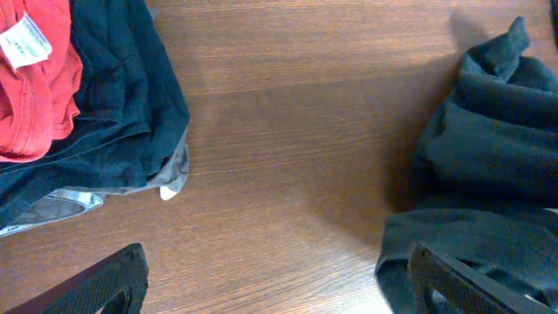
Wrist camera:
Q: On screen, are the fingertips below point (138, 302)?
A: no
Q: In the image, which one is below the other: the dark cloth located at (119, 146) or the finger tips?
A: the finger tips
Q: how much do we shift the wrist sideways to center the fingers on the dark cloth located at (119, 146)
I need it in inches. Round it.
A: left 6
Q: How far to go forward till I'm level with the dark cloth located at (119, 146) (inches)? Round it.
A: 7
